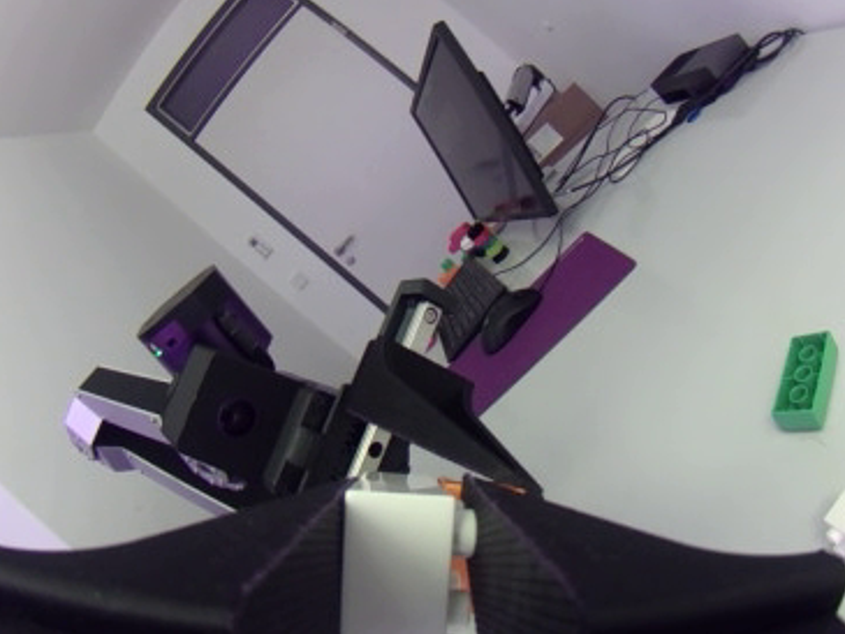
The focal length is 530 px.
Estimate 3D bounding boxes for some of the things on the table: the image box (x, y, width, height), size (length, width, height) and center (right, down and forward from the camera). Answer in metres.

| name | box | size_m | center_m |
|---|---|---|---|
| green toy brick | [773, 331, 65, 99] | [0.068, 0.034, 0.022] | [0.244, 0.038, 0.265] |

